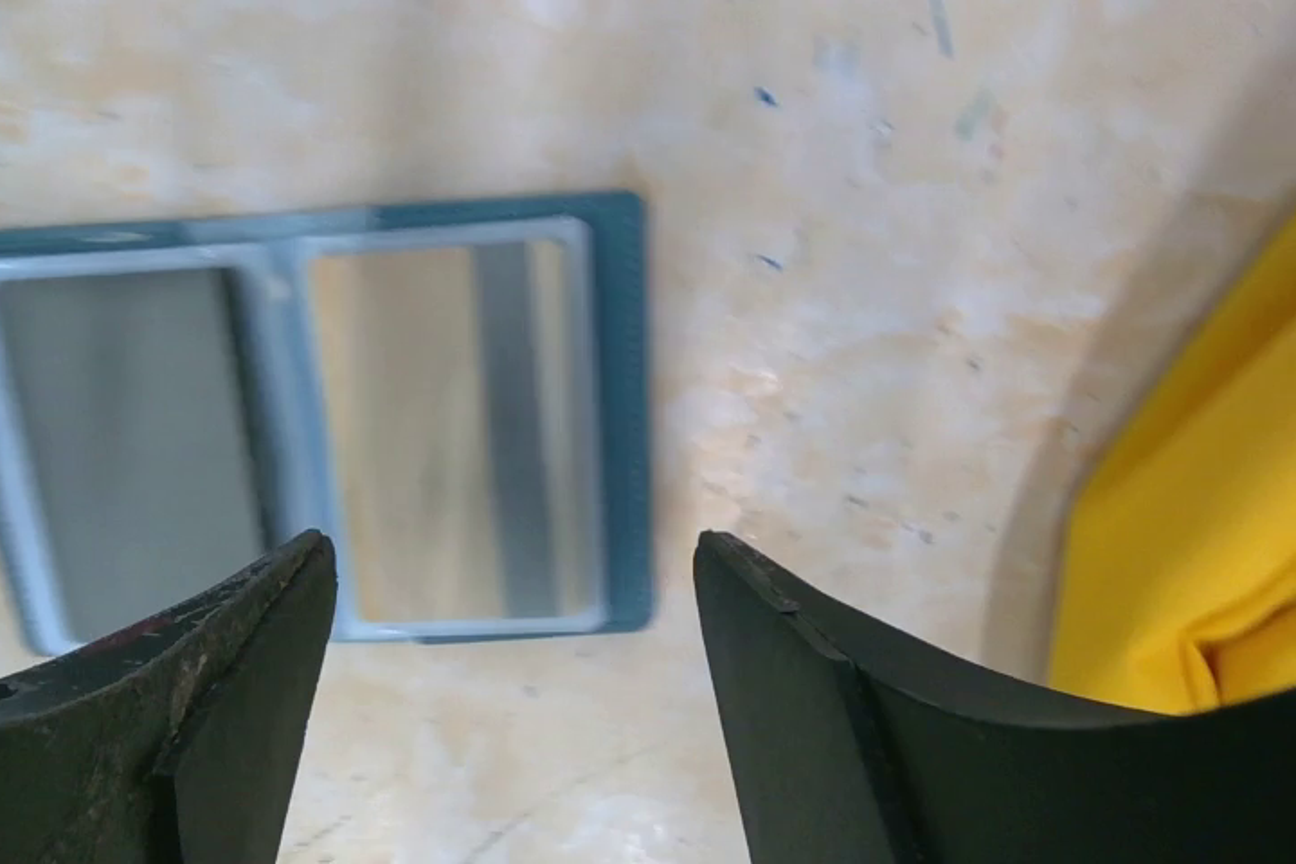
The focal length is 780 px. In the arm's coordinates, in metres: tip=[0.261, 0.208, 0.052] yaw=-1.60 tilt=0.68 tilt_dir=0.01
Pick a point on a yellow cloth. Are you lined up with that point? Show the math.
Yellow cloth: at (1176, 639)
Spot straight below the gripper: (525, 493)
Offset right in the picture ≈ 0.136 m
Offset up in the picture ≈ -0.022 m
Picture right, in the arm's axes = (cos(yaw), sin(yaw)) = (cos(-1.60), sin(-1.60)) = (-0.029, -1.000)
Picture up, in the arm's axes = (-sin(yaw), cos(yaw)) = (1.000, -0.029)
Move = offset right × picture right + offset up × picture up = 0.136 × (-0.029, -1.000) + (-0.022) × (1.000, -0.029) = (-0.026, -0.135) m
Target = tip + move = (0.261, 0.208) + (-0.026, -0.135) = (0.235, 0.073) m
Distance to move = √((-0.026)² + (-0.135)²) = 0.137 m
Lined up (within 0.02 m)? 0.137 ≥ 0.02, so no
